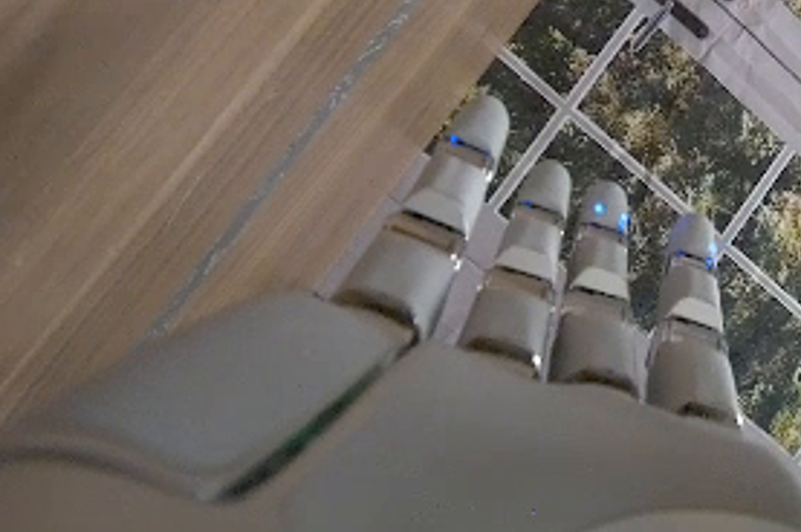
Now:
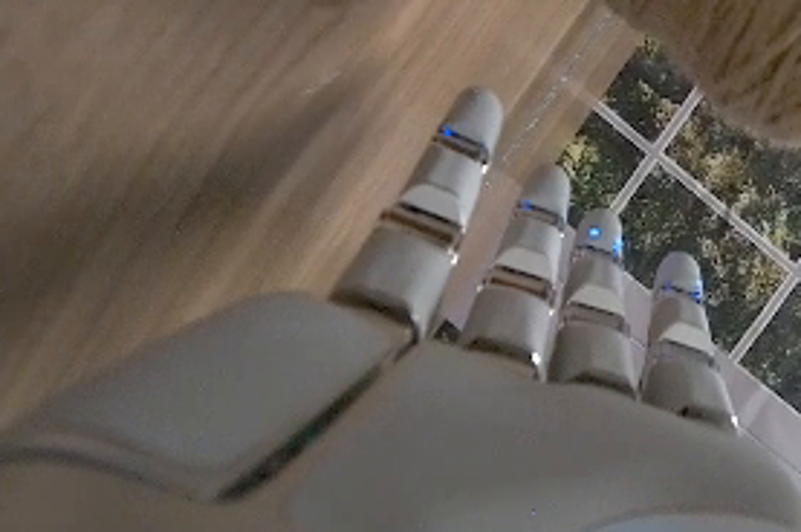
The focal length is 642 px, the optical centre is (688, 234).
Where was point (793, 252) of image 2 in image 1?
[719, 222]
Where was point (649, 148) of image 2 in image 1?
[560, 103]
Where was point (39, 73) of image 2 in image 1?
out of view
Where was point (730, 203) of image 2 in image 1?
[650, 166]
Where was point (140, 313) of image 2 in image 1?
out of view
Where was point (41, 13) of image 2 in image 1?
out of view
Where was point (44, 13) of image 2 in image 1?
out of view
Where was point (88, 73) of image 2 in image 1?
out of view
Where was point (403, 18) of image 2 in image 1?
out of view
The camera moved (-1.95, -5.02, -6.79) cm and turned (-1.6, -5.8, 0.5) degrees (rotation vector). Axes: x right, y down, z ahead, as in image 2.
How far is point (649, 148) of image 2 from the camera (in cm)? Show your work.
In image 1: (560, 103)
Lens distortion: small, but non-square pixels can throw off triangulation
Estimated depth ≈ 70.6 cm
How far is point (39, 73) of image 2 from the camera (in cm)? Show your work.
In image 1: out of view, so can't triangulate
Estimated depth ≈ 9.1 cm
